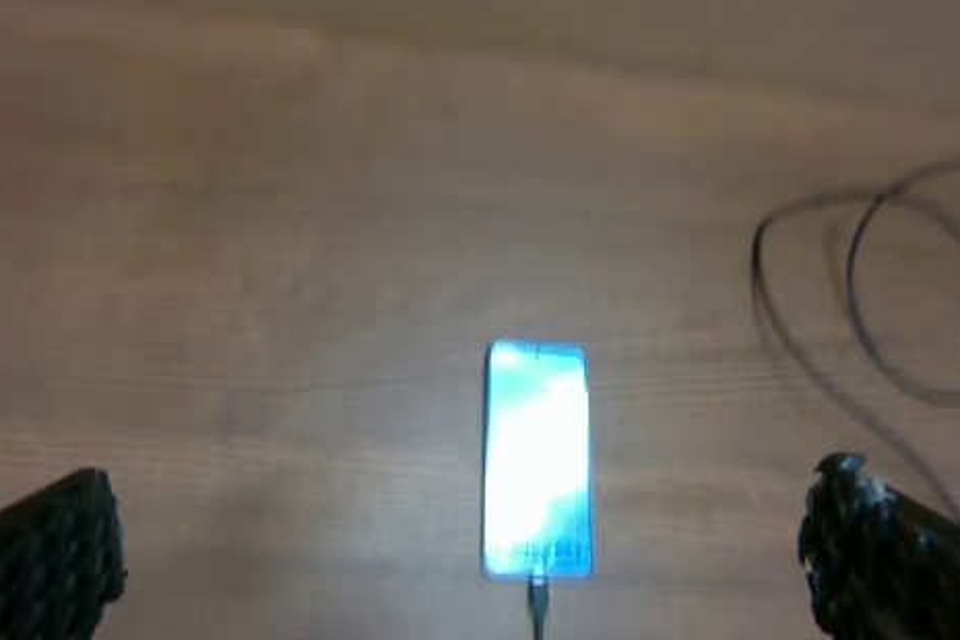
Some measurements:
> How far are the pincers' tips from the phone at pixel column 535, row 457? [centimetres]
About 39.9 centimeters from the phone at pixel column 535, row 457.
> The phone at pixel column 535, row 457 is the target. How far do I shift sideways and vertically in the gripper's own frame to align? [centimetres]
Go 6.5 centimeters to the right and 25.7 centimeters down.
